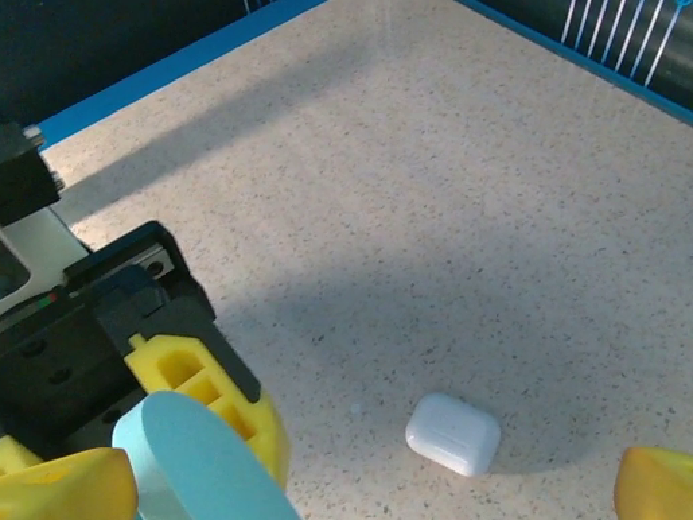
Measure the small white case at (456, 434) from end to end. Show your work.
Real size ~ 5.9 cm
Endpoints: (412, 413), (494, 453)
Size in the image = sqrt((494 - 412)**2 + (453 - 413)**2) = 91 px
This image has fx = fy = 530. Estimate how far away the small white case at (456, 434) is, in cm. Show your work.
Depth = focal length * real size / size in the image = 530 * 5.9 / 91 = 34.4 cm
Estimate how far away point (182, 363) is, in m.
0.150
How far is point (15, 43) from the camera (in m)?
0.554
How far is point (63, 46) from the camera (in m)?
0.585
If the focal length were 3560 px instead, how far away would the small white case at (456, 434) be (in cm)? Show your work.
Depth = focal length * real size / size in the image = 3560 * 5.9 / 91 = 230.8 cm
